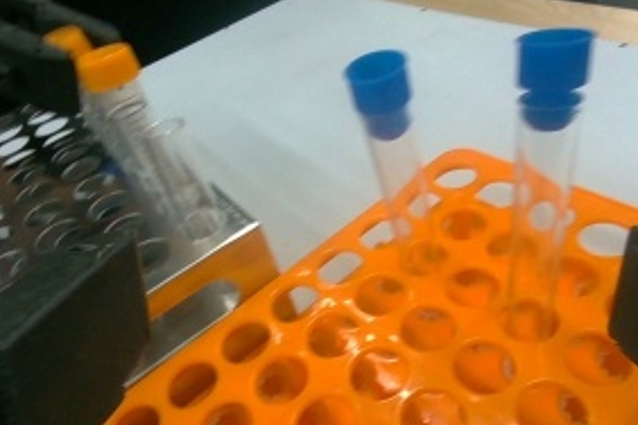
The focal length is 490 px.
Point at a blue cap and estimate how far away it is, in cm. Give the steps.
Location: (374, 75)
Endpoints: (370, 52), (399, 136)
Size in the image = √((399 − 370)² + (136 − 52)²) = 89 px
Physical size ≈ 2.3 cm
Distance from the camera = focal length × physical size / size in the image = 490 × 2.3 / 89 = 12.7 cm
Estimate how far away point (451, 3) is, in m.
0.52
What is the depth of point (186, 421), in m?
0.15
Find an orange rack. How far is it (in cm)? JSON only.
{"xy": [356, 405], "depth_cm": 14.6}
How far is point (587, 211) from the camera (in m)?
0.18
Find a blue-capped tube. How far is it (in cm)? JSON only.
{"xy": [553, 48], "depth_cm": 10.5}
